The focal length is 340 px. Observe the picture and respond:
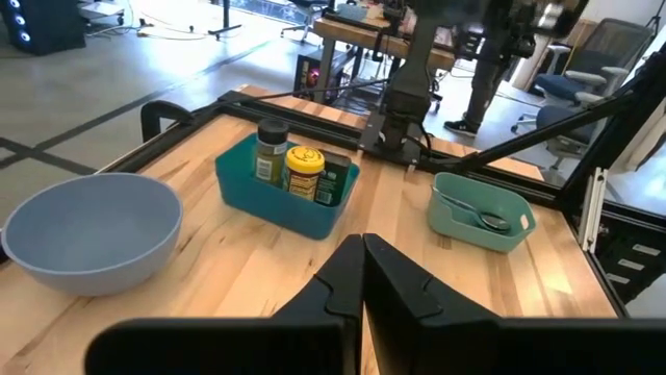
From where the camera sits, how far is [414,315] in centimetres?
6.0

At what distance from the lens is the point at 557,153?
91.19 inches

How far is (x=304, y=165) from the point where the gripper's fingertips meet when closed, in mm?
315

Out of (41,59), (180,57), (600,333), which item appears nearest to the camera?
(600,333)

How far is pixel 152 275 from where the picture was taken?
0.373 m

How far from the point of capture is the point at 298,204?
0.437 m

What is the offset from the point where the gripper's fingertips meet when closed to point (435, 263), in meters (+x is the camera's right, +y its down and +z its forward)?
(0.132, 0.083, 0.368)

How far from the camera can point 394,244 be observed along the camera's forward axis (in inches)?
19.39

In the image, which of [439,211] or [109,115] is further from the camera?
[109,115]

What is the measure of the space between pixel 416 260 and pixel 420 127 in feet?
0.960

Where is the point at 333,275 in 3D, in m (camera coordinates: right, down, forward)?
(0.000, 0.019, 0.076)

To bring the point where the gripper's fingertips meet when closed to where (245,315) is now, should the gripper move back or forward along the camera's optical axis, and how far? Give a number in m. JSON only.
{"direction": "forward", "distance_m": 0.248}

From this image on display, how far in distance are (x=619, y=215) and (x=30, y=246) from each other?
0.904 metres

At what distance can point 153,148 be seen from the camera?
1.808 ft

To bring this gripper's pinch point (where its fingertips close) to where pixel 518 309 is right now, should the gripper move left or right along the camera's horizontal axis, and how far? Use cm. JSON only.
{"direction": "right", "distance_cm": 22.9}

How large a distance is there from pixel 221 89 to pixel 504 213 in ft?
9.127

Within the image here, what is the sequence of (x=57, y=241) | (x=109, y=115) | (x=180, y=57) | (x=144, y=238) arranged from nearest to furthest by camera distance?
1. (x=57, y=241)
2. (x=144, y=238)
3. (x=109, y=115)
4. (x=180, y=57)

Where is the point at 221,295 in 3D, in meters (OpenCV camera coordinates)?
(-0.126, 0.115, 0.371)

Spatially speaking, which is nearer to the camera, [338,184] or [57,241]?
[57,241]

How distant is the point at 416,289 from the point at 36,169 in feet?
7.370

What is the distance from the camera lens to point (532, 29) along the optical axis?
291mm

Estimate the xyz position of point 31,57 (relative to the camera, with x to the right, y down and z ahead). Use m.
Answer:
(-2.447, -1.071, 2.692)

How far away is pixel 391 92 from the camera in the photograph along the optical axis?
23.97 inches

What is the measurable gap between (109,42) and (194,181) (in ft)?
12.212

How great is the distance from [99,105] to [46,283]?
2.539 m

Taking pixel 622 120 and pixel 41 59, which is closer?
pixel 622 120

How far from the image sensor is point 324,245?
0.465 meters
